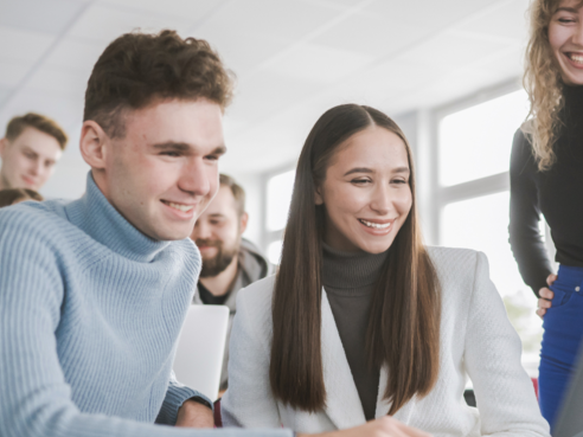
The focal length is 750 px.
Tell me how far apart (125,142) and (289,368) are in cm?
51

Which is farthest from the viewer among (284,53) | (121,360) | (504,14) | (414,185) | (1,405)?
(284,53)

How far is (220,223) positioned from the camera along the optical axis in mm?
2843

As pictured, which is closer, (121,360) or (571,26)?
(121,360)

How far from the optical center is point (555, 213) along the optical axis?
1734 millimetres

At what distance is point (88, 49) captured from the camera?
16.5ft

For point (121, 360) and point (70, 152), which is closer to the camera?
point (121, 360)

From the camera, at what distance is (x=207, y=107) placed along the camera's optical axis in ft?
3.54

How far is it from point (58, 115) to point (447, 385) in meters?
5.64

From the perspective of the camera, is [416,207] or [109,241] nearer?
[109,241]

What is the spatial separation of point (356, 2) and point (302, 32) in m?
0.56

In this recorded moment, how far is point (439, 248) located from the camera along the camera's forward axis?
1.54m

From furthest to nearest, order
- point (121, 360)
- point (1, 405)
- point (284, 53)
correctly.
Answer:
point (284, 53)
point (121, 360)
point (1, 405)

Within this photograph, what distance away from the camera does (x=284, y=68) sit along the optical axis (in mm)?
5341

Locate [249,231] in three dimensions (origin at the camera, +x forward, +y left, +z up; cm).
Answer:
(913, 50, -16)

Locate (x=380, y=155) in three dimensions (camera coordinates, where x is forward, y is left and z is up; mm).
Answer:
(1500, -180, 126)

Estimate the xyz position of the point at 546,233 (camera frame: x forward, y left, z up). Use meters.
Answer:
(4.84, -1.68, -0.10)

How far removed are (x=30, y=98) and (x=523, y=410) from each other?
5493mm

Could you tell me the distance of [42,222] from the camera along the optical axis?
96 cm

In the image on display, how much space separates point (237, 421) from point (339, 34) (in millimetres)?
3714

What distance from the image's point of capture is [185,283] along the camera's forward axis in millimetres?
1206

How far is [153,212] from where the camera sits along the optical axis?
1.07 metres

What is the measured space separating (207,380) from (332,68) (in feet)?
12.0
